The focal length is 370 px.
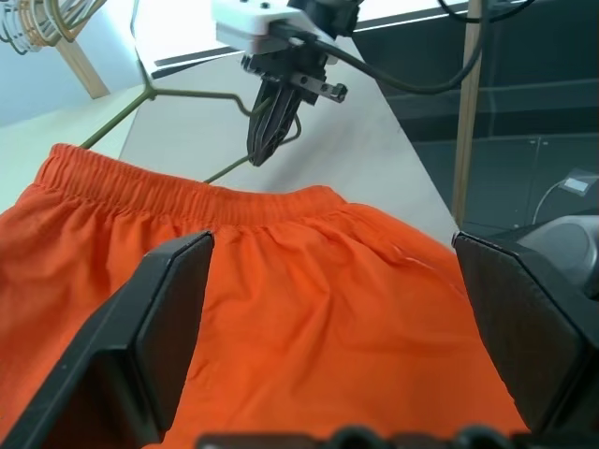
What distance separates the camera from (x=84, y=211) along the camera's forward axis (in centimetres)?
21.7

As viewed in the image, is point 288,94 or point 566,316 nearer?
point 566,316

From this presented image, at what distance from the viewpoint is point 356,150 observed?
41.8 centimetres

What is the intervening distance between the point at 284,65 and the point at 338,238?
0.139 m

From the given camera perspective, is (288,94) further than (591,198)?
No

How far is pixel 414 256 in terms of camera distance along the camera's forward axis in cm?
26.6

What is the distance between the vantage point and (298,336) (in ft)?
0.811

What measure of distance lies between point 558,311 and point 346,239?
0.211 metres

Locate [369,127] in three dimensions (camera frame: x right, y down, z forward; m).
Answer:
(0.086, -0.114, 0.439)

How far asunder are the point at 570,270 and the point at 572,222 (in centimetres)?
5.5

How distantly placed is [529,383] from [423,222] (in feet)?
0.849

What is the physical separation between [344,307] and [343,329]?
1.6cm

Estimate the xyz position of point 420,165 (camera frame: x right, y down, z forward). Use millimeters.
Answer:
(127, -60, 375)

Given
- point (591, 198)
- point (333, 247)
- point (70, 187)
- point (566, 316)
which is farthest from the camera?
point (591, 198)

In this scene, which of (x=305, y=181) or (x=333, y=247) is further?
(x=305, y=181)

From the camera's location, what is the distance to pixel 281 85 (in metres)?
0.292

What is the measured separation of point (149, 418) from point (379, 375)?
190 millimetres

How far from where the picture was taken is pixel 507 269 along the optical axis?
0.260ft

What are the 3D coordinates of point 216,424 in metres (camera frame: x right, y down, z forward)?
(-0.050, 0.126, 0.227)

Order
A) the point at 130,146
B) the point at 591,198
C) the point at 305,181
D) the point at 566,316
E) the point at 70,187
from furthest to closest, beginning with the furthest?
the point at 591,198 > the point at 130,146 > the point at 305,181 > the point at 70,187 > the point at 566,316

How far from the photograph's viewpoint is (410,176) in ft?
1.206

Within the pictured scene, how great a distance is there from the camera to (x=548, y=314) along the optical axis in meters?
0.066

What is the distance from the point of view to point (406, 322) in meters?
0.241
